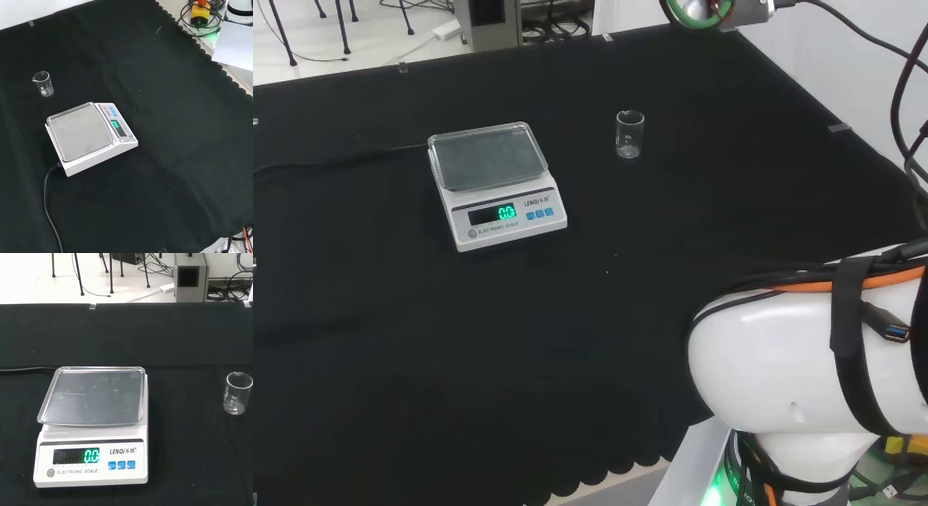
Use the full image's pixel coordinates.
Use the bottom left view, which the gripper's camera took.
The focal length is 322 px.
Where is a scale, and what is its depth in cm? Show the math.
Pixel: (93, 432)
Endpoints: (42, 427), (147, 427)
Size in pixels = 147 - 42 = 105 px
Actual size ≈ 18.6 cm
Distance from the camera = focal length · actual size / size in pixels = 322 · 18.6 / 105 = 57.0 cm
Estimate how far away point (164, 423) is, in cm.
66.6
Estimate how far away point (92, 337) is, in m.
0.902
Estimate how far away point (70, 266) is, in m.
2.927
